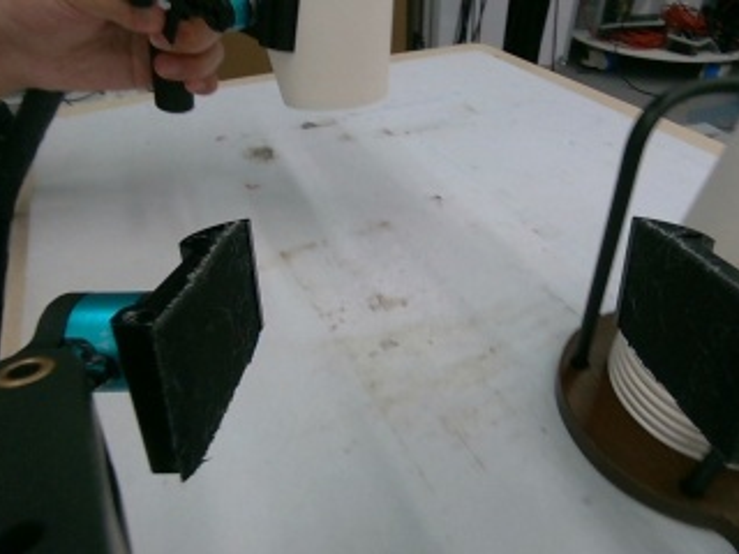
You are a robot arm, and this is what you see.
Question: Estimate how far from the lens point (303, 176) is. (Unit: cm)
Answer: Somewhere near 38.8 centimetres.

Question: Estimate how far from the lens point (414, 331) is. (Unit: cm)
Answer: Somewhere near 25.6 centimetres.

Question: Estimate how far from the lens point (8, 289) is. (Unit: cm)
Answer: Somewhere near 29.7 centimetres.

Question: Estimate how far from the lens point (657, 495) is. (Unit: cm)
Answer: Somewhere near 17.5 centimetres.

Question: Estimate how far from the lens point (382, 273) is. (Unit: cm)
Answer: Somewhere near 29.4 centimetres.

Question: Estimate how far from the lens point (146, 340) is. (Unit: cm)
Answer: Somewhere near 7.0 centimetres.

Question: Work out how far point (493, 421) is from the camera's viewpoint. (Unit: cm)
Answer: About 21.3 centimetres from the camera.

Question: I need the actual distance from point (493, 421) to point (382, 273), not the on-screen one. (Unit: cm)
Answer: I'd say 11.3 centimetres.

